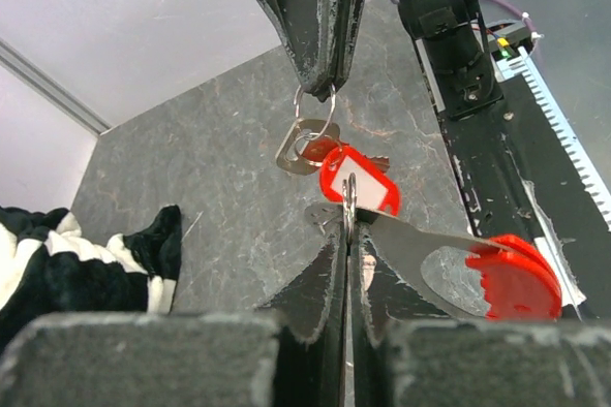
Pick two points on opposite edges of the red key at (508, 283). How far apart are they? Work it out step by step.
True size ~ 2.4 cm
Endpoints: (484, 293), (550, 268)
Apparent size = sqrt((550 - 484)**2 + (293 - 268)**2) = 71 px
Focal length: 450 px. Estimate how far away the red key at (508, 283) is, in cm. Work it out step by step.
Depth = focal length * true size / apparent size = 450 * 2.4 / 71 = 15.2 cm
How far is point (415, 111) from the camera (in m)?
0.595
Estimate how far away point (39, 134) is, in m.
0.876
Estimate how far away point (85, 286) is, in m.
0.483
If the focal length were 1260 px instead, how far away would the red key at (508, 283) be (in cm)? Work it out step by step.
Depth = focal length * true size / apparent size = 1260 * 2.4 / 71 = 42.6 cm
